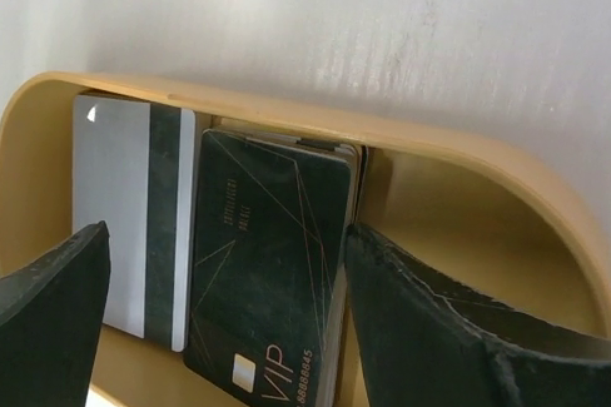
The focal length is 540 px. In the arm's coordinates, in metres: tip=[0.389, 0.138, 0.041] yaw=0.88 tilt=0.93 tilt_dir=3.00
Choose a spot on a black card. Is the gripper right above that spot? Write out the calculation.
Black card: pixel (266, 271)
Where the gripper would land: (261, 220)
Error right in the picture ~ 0.002 m
Error up in the picture ~ -0.017 m
Picture right, in the arm's axes = (cos(yaw), sin(yaw)) = (cos(0.88), sin(0.88)) = (0.637, 0.771)
Picture up, in the arm's axes = (-sin(yaw), cos(yaw)) = (-0.771, 0.637)
Move = error right * picture right + error up * picture up = 0.002 * (0.637, 0.771) + (-0.017) * (-0.771, 0.637) = (0.014, -0.009) m
Goal = tip + move = (0.389, 0.138) + (0.014, -0.009) = (0.403, 0.129) m
Distance to move = sqrt(0.014**2 + (-0.009)**2) = 0.017 m
Lined up (within 0.02 m)? 0.017 < 0.02, so yes
